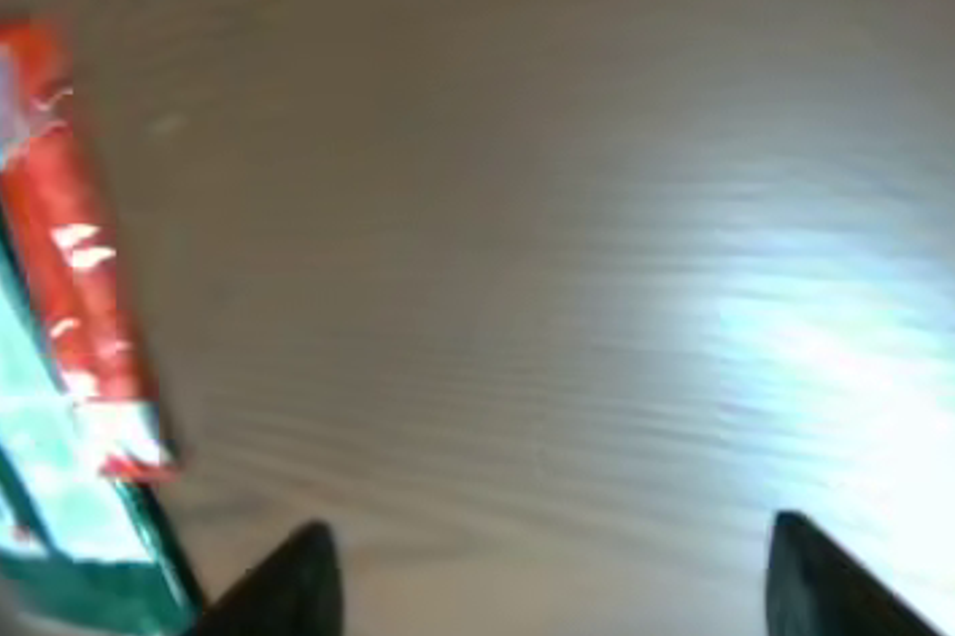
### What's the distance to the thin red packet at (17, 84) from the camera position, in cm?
~26.8 cm

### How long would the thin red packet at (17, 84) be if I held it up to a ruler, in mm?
~158 mm

